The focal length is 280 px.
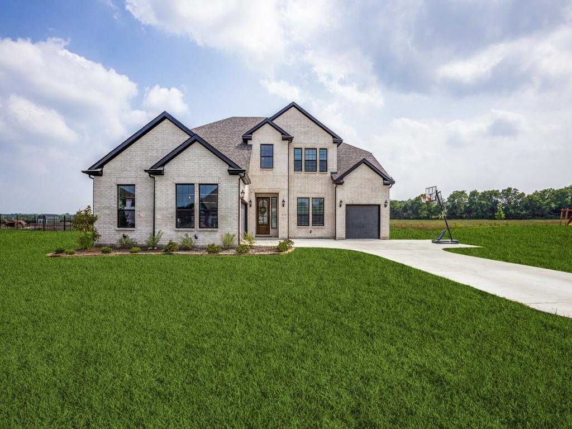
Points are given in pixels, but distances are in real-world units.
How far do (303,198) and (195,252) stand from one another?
394 inches

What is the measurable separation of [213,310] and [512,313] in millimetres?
5624

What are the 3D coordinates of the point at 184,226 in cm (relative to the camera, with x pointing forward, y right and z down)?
(1399, -511, 60)

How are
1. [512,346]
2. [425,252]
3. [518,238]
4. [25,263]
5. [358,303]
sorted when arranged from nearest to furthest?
[512,346]
[358,303]
[25,263]
[425,252]
[518,238]

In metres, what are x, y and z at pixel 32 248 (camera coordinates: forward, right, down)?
(13.58, -12.35, 1.64)

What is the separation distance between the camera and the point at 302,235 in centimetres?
2036

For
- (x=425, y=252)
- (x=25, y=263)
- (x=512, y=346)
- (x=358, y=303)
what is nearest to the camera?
(x=512, y=346)

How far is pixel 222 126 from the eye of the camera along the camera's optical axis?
72.2 feet

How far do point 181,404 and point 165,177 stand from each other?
41.5 ft

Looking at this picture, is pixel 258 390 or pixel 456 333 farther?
pixel 456 333

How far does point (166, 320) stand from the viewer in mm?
4883

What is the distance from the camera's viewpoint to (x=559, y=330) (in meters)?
4.53

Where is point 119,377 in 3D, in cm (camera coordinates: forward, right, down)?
(327, -196, 192)

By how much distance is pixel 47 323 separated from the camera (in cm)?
476

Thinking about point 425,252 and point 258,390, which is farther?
point 425,252

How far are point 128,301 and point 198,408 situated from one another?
3973 mm

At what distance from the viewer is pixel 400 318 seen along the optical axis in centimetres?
505

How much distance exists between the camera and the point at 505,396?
295cm

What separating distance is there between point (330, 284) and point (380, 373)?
12.4 feet

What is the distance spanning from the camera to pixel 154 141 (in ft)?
47.7

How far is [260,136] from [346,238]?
9526mm

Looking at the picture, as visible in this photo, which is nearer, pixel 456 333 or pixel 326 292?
pixel 456 333

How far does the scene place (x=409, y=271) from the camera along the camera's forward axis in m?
8.40
